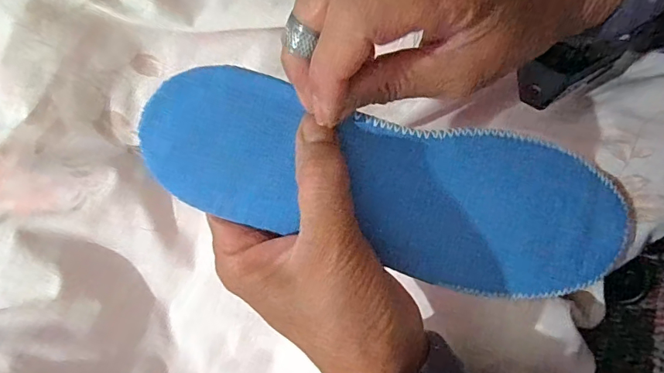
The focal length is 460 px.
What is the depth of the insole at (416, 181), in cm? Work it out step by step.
Endpoints: (140, 125), (628, 243)
Actual size: about 23.6 cm
Size in pixels = sqrt((628 - 140)^2 + (243 - 125)^2) = 502 px
Distance from the camera = focal length * actual size / size in pixels = 460 * 23.6 / 502 = 21.6 cm
